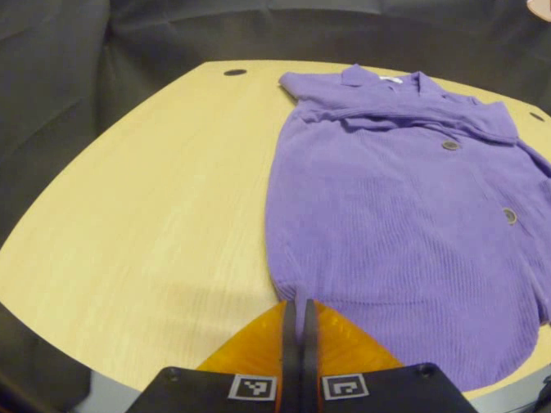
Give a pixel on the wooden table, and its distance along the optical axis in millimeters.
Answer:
(143, 214), 239 millimeters

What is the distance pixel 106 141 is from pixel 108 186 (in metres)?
0.154

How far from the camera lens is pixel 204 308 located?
170 millimetres

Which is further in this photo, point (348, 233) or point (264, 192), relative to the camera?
point (264, 192)

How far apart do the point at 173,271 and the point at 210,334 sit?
0.065 meters

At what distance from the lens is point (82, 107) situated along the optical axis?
710mm

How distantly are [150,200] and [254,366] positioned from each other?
0.727 feet

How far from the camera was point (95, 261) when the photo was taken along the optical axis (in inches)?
7.74

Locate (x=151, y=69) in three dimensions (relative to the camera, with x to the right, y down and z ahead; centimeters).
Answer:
(-48.4, -56.8, 77.5)

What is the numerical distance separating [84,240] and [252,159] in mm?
216

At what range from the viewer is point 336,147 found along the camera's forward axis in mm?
301

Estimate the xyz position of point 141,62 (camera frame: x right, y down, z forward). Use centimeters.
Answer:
(-52.8, -59.8, 75.3)

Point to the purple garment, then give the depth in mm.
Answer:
(405, 222), 208 mm

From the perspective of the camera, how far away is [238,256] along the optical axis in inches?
8.00

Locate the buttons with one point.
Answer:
(450,145)

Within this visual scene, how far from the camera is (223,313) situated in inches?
6.58

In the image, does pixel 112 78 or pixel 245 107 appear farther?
pixel 112 78

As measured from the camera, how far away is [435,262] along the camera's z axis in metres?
0.176

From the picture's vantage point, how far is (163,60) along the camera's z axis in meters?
0.739
